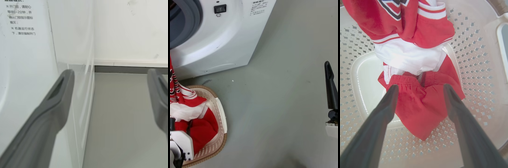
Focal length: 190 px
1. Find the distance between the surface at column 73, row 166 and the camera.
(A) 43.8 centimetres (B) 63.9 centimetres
A
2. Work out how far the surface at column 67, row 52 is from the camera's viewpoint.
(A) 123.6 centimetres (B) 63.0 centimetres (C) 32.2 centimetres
C
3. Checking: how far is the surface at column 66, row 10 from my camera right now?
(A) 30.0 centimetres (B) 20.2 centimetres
A
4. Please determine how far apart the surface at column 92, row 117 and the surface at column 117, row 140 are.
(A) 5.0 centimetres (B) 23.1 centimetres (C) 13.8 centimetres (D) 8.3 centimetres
C
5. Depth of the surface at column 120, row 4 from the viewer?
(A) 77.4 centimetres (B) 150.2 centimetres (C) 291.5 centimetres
A
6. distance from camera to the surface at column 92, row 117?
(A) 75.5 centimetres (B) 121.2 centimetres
A
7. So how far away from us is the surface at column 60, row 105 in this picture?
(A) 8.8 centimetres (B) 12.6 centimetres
A
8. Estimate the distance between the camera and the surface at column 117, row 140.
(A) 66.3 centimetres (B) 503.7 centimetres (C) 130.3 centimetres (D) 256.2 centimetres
A
